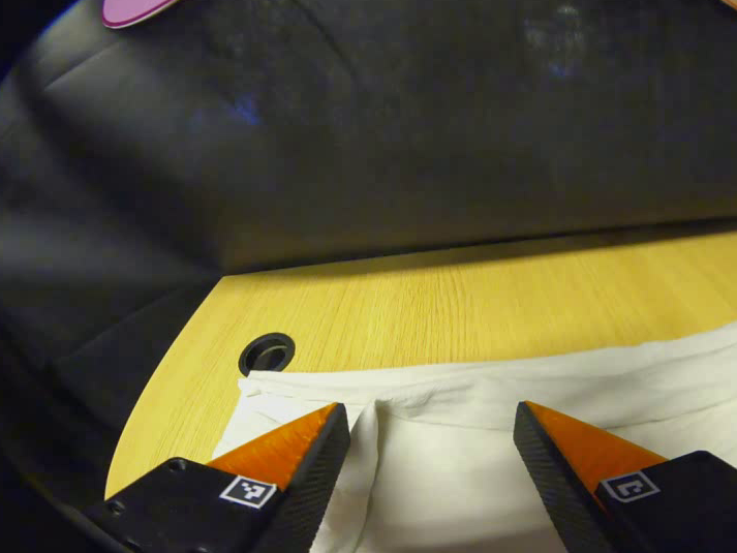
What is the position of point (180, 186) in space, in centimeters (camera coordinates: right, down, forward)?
(-18.3, -9.3, 26.8)

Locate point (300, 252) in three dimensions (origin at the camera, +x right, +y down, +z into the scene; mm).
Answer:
(-67, -26, 315)

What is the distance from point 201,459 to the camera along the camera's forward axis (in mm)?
199

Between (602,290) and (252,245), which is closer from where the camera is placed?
(602,290)

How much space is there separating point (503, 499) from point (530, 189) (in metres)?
0.24

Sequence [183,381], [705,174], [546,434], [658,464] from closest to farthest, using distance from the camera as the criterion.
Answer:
[658,464] < [546,434] < [705,174] < [183,381]

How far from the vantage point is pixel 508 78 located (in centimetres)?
16.2

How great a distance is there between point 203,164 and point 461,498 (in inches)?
12.88

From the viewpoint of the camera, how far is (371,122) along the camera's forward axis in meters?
0.21

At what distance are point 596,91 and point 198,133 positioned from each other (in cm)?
30.1

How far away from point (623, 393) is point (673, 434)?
0.05m

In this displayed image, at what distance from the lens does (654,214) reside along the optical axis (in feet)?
0.68

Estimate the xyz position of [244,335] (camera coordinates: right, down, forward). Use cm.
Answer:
(-12.3, 6.4, 30.4)

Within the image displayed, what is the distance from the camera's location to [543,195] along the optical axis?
0.22 m

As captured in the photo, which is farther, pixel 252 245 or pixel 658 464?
pixel 252 245

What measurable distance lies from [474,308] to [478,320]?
0.01 meters

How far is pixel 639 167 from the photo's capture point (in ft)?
0.59

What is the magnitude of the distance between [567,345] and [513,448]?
96 millimetres

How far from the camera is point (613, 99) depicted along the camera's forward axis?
14.8 cm

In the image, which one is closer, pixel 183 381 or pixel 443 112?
pixel 443 112

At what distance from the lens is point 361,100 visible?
195 mm

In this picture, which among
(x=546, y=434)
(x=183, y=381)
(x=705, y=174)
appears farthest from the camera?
(x=183, y=381)

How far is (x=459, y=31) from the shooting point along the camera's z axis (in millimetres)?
145
